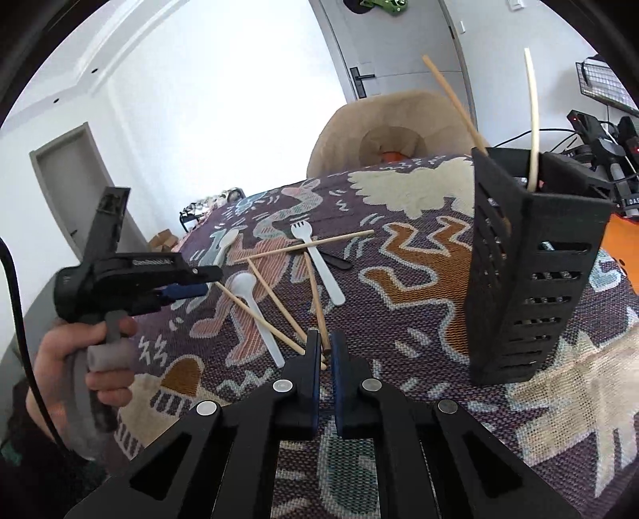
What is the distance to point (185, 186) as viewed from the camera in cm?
186.7

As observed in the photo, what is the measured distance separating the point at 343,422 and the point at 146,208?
2.857 metres

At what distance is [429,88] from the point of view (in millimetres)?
1144

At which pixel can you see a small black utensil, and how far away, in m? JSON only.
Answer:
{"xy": [336, 259], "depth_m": 0.264}

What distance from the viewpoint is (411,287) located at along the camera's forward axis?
20.3 cm

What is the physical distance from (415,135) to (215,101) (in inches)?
62.45

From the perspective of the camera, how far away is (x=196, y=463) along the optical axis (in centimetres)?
4.2

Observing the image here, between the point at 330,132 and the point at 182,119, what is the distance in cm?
159.7

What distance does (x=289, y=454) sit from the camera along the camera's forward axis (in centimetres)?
12.3

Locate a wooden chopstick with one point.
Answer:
(455, 100)

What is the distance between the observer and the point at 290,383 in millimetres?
79

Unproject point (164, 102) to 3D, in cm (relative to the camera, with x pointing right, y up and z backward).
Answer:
(-130.5, 141.3, -132.4)

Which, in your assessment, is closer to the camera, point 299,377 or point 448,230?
point 299,377

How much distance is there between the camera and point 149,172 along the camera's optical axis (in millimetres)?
1777

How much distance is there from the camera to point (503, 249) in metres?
0.079

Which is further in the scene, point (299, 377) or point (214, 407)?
point (299, 377)

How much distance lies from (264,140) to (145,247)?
72.26 inches

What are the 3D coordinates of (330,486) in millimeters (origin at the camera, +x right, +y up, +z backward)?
(4, -121, -102)

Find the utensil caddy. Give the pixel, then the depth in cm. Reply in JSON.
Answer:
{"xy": [531, 271], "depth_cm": 6.5}

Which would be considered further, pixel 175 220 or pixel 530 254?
pixel 175 220
